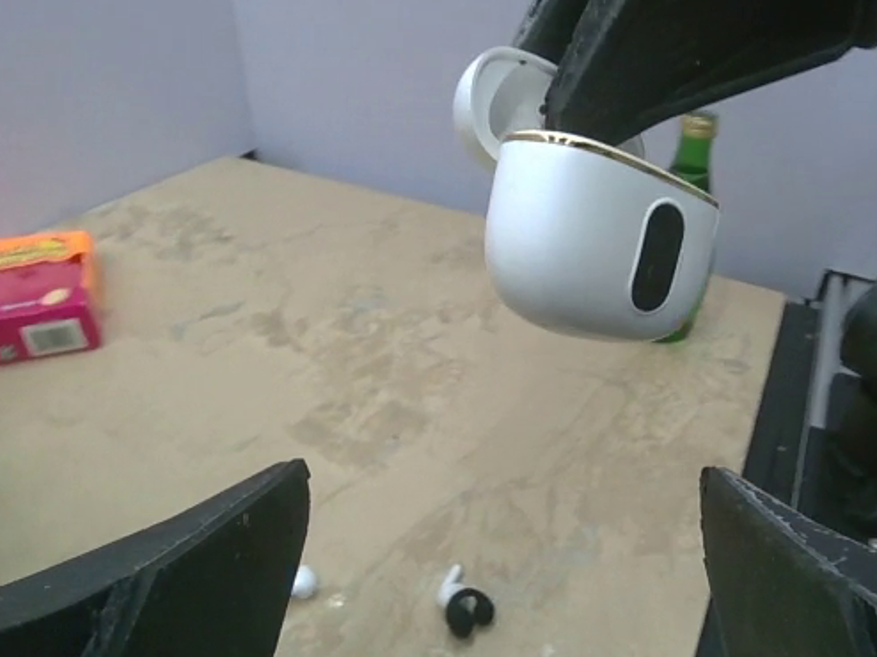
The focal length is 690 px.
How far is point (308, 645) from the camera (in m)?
0.351
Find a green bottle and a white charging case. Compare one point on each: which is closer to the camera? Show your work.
Green bottle: at (691, 137), depth ≈ 51.3 cm
White charging case: at (599, 251), depth ≈ 11.3 cm
Compare the depths: 11.3 < 51.3
Answer: white charging case
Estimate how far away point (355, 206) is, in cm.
77.3
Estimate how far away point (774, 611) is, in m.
0.101
